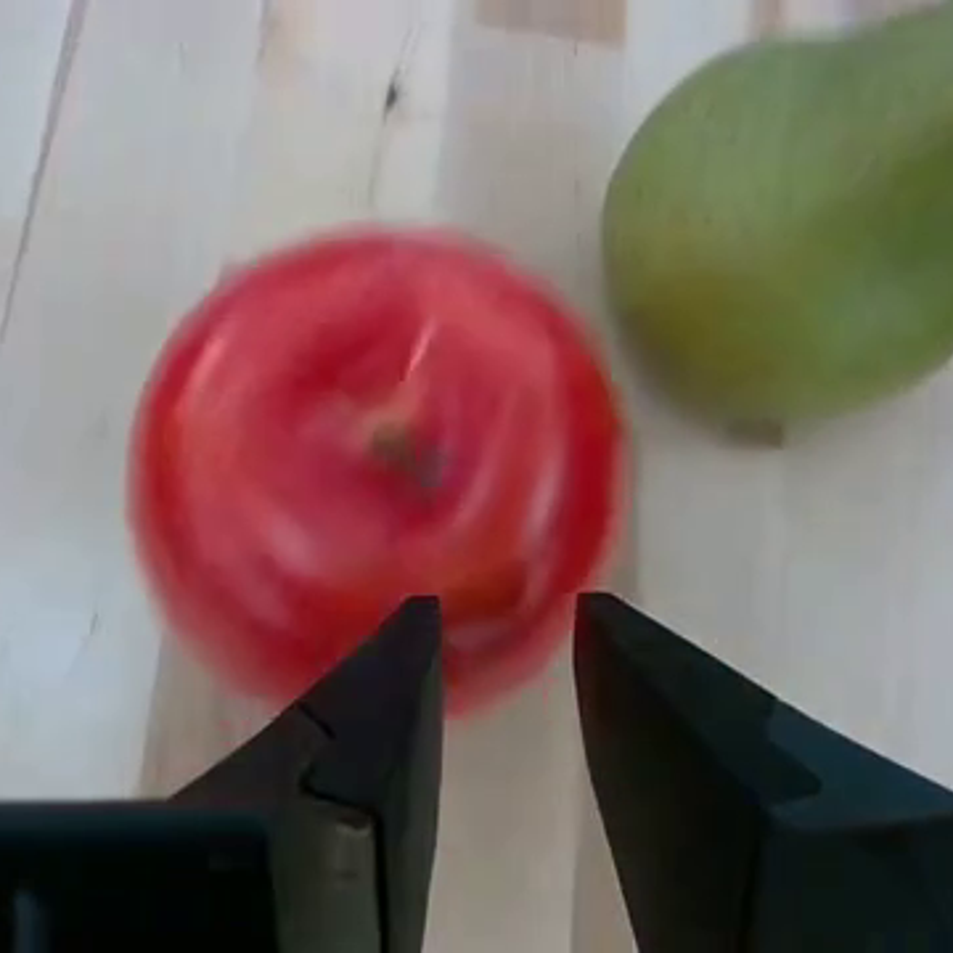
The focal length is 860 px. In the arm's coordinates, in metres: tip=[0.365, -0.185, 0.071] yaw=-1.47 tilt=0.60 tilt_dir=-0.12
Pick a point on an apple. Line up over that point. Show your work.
Apple: pixel (377, 464)
Spot straight below the gripper: (486, 641)
Error right in the picture ~ -0.016 m
Error up in the picture ~ 0.025 m
Picture right, in the arm's axes = (cos(yaw), sin(yaw)) = (cos(-1.47), sin(-1.47)) = (0.101, -0.995)
Picture up, in the arm's axes = (-sin(yaw), cos(yaw)) = (0.995, 0.101)
Move = error right * picture right + error up * picture up = -0.016 * (0.101, -0.995) + 0.025 * (0.995, 0.101) = (0.023, 0.018) m
New position = tip + move = (0.365, -0.185) + (0.023, 0.018) = (0.388, -0.167) m
Length of the move = sqrt(0.023**2 + 0.018**2) = 0.029 m
Lined up before moving (within 0.02 m)? 0.029 >= 0.02, so no
